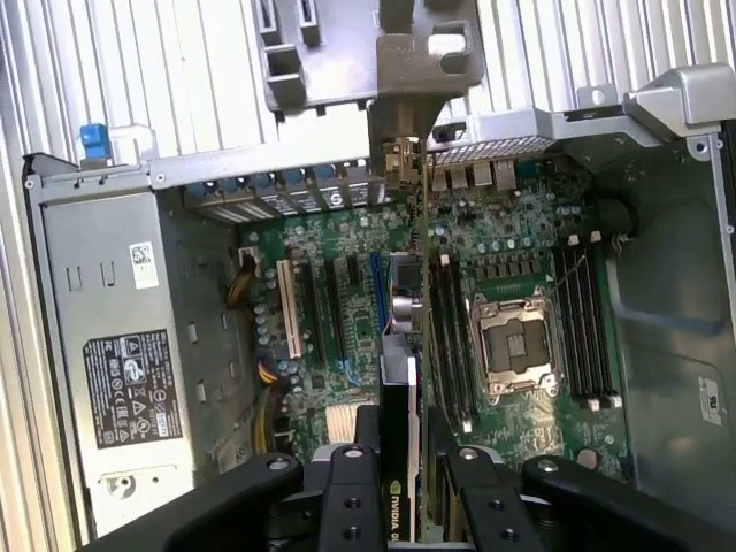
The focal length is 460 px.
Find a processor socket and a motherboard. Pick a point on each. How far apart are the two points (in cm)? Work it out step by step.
Processor socket: at (514, 332), depth ≈ 40.7 cm
Motherboard: at (520, 362), depth ≈ 40.8 cm
Difference in the image plane ≈ 2.8 cm
Depth difference = 40.8 - 40.7 = 0.1 cm
Distance = √(difference in the image plane² + depth difference²) = √(2.8² + 0.1²) = 2.8 cm
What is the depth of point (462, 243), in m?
0.406
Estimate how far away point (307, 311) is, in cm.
40.4
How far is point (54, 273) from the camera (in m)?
0.261
